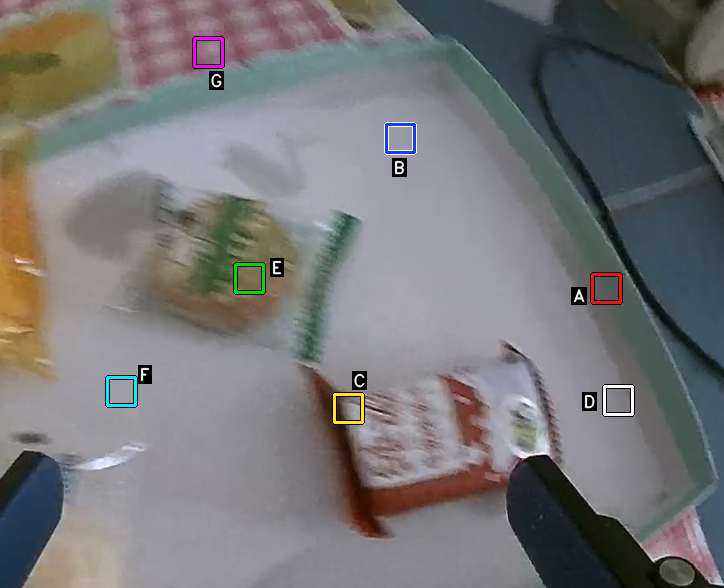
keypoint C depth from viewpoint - 16 cm
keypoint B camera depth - 25 cm
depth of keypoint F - 18 cm
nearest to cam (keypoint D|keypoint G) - keypoint D
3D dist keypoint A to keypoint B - 12 cm
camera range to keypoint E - 18 cm
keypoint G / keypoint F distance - 19 cm
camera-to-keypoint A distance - 20 cm
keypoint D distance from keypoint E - 15 cm
